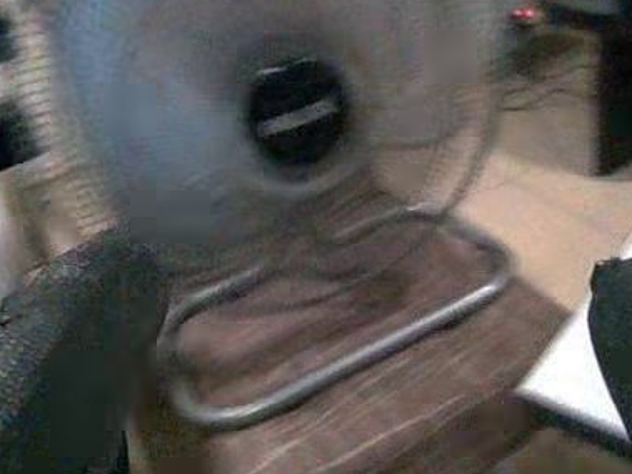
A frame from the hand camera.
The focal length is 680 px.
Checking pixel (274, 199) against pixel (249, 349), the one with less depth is pixel (274, 199).
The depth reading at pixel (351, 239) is 0.798 m.
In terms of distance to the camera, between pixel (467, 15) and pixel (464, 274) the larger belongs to pixel (464, 274).
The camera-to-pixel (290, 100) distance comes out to 0.568 m.
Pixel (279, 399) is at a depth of 0.650 m.
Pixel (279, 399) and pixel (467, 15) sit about 0.397 m from each other.
